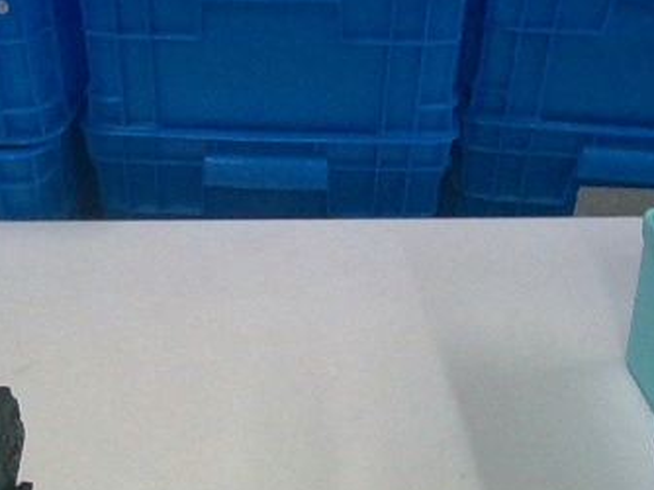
### Camera-to-pixel x=553, y=57 range? Round it. Say it as you would aloud.
sixty-five centimetres

### Pixel x=541, y=32 is less than 30 centimetres from camera, true?
no

### Is pixel x=63, y=461 at a shallower depth than pixel x=406, y=310?
yes

### What's the camera depth reading for pixel x=592, y=169? Round it. Say it as you would aloud.
sixty-nine centimetres

### How far is pixel x=63, y=461 from pixel x=553, y=57? Round it. Say it as you would aloud.
forty-eight centimetres

### What is the distance between pixel x=153, y=55 and pixel x=541, y=32, measured point to point? Round it. Say it as you would aloud.
thirty-one centimetres

### Estimate how far from the lens pixel x=153, y=55 is. Round it. Say it as you would aloud.
sixty centimetres

